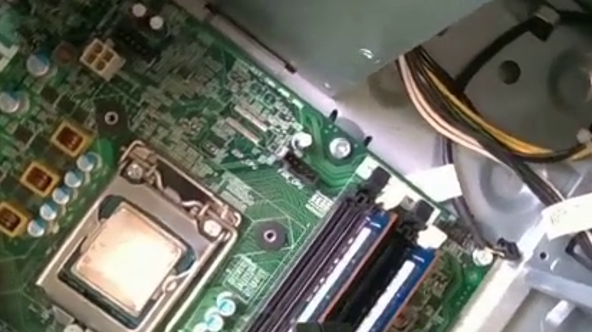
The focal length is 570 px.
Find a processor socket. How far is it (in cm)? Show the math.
Pixel: (154, 236)
Endpoints: (81, 220), (195, 298)
Span in pixels = sqrt((195 - 81)^2 + (298 - 220)^2) = 138 px
Actual span ≈ 5.2 cm
Depth = focal length * actual span / span in pixels = 570 * 5.2 / 138 = 21.5 cm
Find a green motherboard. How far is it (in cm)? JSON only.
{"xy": [59, 84], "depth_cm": 21.3}
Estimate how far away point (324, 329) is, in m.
0.156
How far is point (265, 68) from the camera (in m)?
0.225
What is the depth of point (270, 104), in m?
0.221
